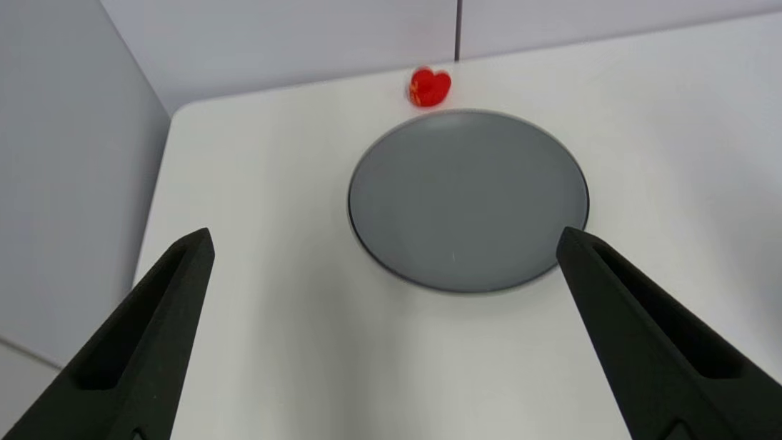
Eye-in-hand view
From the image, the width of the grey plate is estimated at 22.4 cm.
